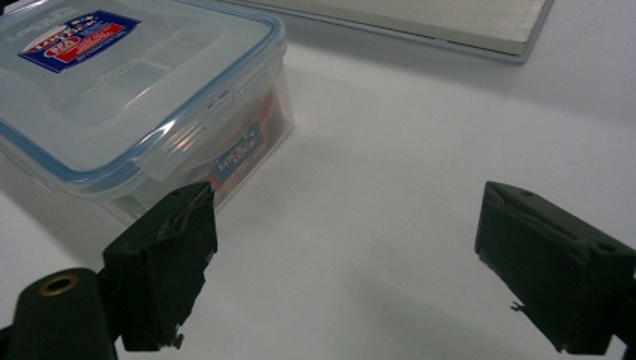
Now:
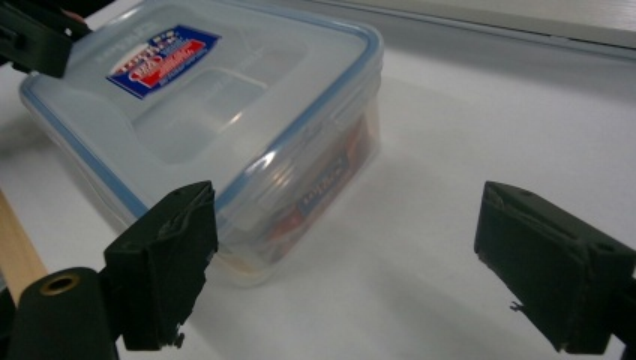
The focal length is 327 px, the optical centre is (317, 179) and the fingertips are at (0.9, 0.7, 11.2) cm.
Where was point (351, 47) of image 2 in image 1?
[257, 31]
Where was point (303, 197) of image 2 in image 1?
[218, 163]
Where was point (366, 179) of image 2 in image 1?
[283, 155]
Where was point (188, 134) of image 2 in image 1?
[104, 102]
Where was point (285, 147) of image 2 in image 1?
[193, 108]
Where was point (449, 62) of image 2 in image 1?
[352, 57]
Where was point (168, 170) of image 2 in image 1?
[84, 132]
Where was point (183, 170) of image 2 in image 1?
[98, 131]
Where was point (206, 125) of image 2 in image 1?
[121, 95]
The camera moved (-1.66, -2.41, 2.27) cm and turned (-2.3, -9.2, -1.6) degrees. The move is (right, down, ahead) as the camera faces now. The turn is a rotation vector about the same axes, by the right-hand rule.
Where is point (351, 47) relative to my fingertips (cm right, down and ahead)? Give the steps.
In image 1: (257, 31)
Lens distortion: small
With the camera's turn undone = (257, 31) rotated by (2.3, 9.2, 1.6) degrees = (314, 16)
Parallax in x = 314 − 351 = -37 px
Pixels from centre = 314 − 317 = -3 px
Depth = (focal length × move right − pixels from centre × move ahead) / parallax = (327 × (-1.66) − (-3) × 2.27) / (-37) = (-542.82 − (-6.81)) / (-37) = -536.01 / (-37) = 14.5 cm
Right of the camera = (x − centre x) × depth / focal length = (351 − 317) × 14.5 / 327 = 1.5 cm
Down from the camera = (y − centre y) × depth / focal length = (47 − 179) × 14.5 / 327 = -5.9 cm
Offset = (right, down, depth) − fingertips = (1.5, -5.9, 14.5) − (0.9, 0.7, 11.2) = (0.6, -6.6, 3.3) cm
Would the fingertips close on that exact spot? no
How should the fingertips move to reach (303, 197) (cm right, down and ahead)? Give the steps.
In image 1: (218, 163)
Lens distortion: small
With the camera's turn undone = (218, 163) rotated by (2.3, 9.2, 1.6) degrees = (274, 149)
Parallax in y = 149 − 197 = -48 px
Pixels from centre = 149 − 179 = -30 px
Depth = (focal length × move down − pixels from centre × move ahead) / parallax = (327 × (-2.41) − (-30) × 2.27) / (-48) = (-788.07 − (-68.1)) / (-48) = -719.97 / (-48) = 15.0 cm
Right of the camera = (x − centre x) × depth / focal length = (303 − 317) × 15.0 / 327 = -0.6 cm
Down from the camera = (y − centre y) × depth / focal length = (197 − 179) × 15.0 / 327 = 0.8 cm
Offset = (right, down, depth) − fingertips = (-0.6, 0.8, 15.0) − (0.9, 0.7, 11.2) = (-1.5, 0.1, 3.8) cm
Would the fingertips close on that exact spot? no
